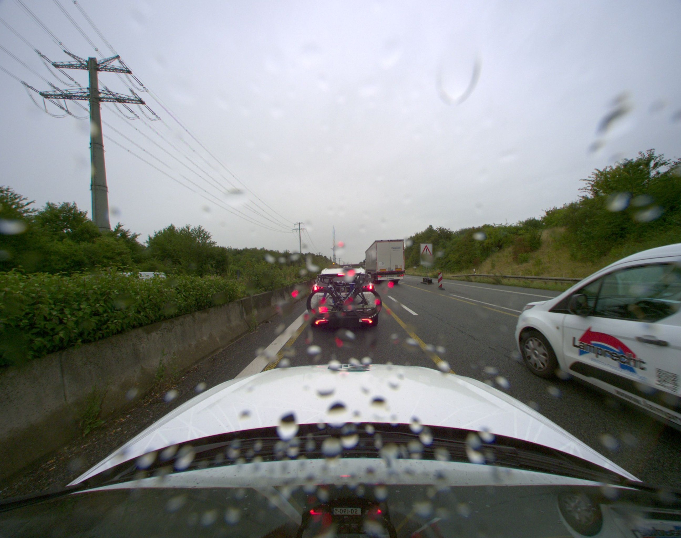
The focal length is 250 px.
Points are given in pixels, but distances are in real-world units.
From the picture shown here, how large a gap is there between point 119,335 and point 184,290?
142cm

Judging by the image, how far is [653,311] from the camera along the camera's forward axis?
2227 millimetres

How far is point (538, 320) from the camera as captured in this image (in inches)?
137

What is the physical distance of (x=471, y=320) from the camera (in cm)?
720

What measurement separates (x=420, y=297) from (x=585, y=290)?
400 inches

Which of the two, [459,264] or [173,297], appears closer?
[173,297]

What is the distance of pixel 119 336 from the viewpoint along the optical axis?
3.00 meters

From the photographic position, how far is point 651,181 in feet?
57.9

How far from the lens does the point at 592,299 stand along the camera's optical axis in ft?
8.55

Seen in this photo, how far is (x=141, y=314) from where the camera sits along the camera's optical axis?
3149 millimetres

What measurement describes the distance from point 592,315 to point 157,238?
52275mm

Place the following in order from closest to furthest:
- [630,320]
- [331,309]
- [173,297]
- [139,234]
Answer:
[630,320], [173,297], [331,309], [139,234]

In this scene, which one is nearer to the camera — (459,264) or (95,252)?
(95,252)

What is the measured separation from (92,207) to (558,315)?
338 feet

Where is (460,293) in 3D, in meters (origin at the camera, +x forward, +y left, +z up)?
(14.79, -6.71, -1.47)

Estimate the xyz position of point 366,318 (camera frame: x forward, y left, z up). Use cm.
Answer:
(560, -46, -111)

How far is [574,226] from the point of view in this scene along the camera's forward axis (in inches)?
906

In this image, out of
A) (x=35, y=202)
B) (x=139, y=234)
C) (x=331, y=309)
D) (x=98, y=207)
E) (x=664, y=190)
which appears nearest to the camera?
(x=331, y=309)

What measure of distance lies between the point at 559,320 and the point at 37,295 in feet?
17.9

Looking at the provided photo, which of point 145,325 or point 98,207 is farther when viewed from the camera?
point 98,207

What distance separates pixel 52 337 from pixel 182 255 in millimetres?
43556

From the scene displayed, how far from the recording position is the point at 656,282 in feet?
7.50

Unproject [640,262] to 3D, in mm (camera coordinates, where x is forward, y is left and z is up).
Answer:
(2391, -2768, 49)
